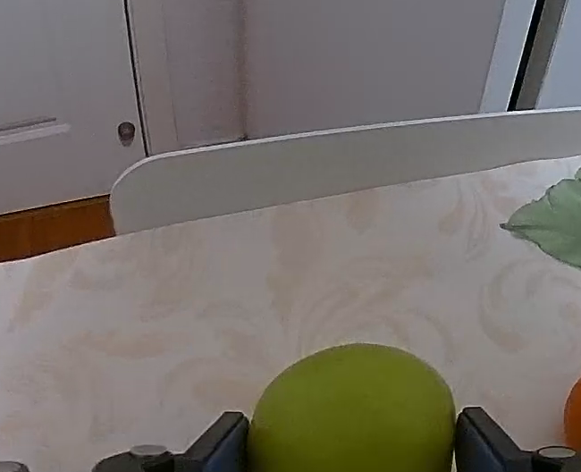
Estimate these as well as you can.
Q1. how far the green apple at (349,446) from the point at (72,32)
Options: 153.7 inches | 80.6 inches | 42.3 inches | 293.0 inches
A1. 42.3 inches

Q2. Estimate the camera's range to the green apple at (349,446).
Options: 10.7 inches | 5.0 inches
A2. 5.0 inches

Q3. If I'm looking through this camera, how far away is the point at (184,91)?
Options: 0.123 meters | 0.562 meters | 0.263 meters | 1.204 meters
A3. 1.204 meters

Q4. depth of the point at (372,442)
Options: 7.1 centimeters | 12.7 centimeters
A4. 12.7 centimeters

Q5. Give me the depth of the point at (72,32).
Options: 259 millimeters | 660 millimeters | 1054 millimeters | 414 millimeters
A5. 1054 millimeters

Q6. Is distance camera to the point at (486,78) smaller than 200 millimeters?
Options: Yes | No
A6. No

